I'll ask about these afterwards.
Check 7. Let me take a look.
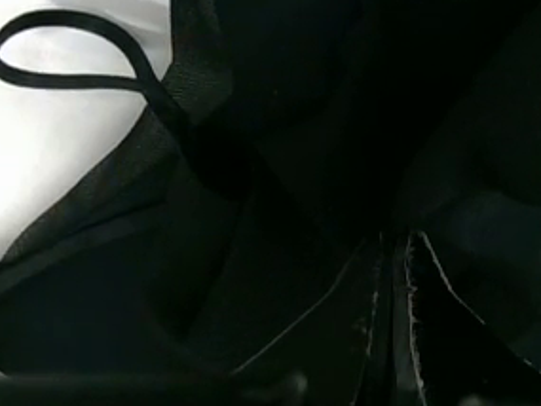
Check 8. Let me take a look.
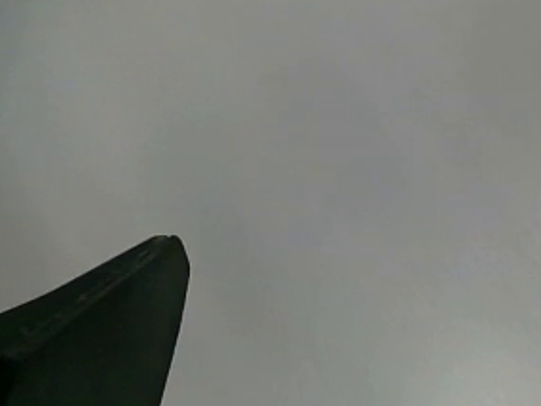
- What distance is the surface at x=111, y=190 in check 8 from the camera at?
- 39.6 cm
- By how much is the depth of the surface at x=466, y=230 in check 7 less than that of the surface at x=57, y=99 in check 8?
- 24.7 cm
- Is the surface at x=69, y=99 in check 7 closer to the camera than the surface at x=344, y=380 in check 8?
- yes
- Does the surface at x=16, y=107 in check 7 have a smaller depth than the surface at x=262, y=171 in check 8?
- yes
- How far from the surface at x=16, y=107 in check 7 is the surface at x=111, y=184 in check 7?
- 3.3 cm
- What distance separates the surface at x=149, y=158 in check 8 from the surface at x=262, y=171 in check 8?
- 6.0 cm
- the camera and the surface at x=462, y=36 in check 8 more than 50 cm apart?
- no
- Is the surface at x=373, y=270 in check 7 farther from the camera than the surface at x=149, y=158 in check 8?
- no
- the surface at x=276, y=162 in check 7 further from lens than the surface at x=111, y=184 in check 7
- no
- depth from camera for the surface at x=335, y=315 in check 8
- 37.0 cm
